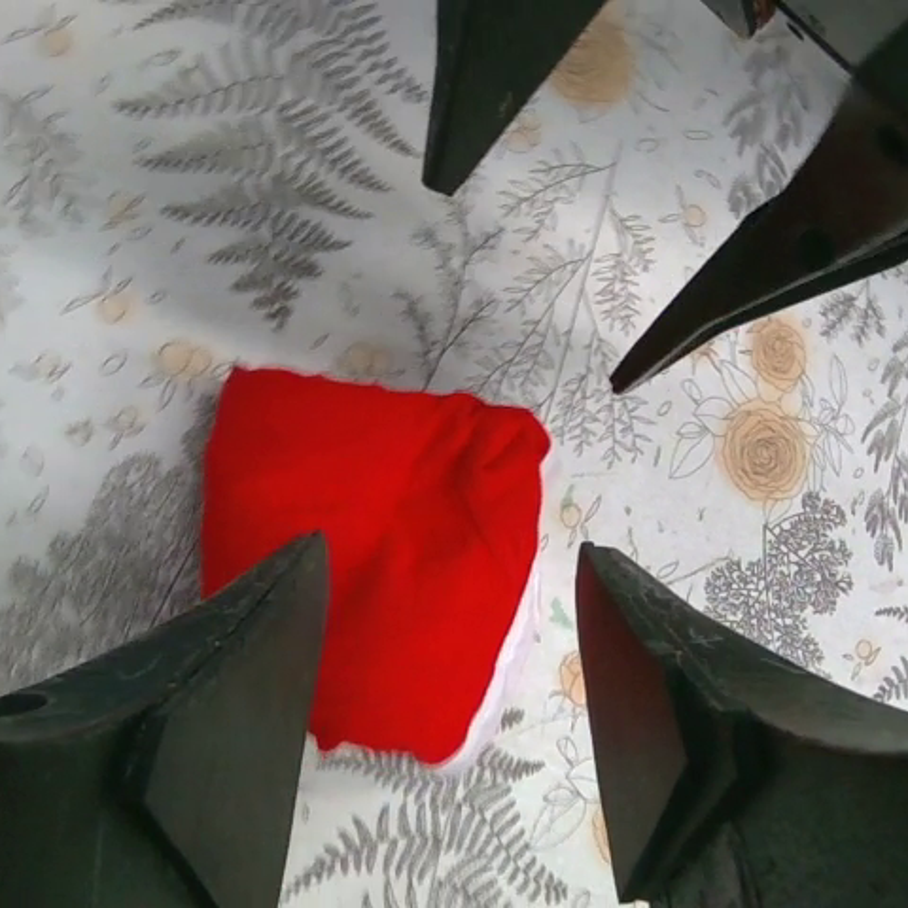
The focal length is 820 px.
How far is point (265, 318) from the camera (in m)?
0.270
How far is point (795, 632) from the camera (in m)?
0.319
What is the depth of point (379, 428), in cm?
23.6
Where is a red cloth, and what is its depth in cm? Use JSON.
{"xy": [400, 471], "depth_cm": 23.7}
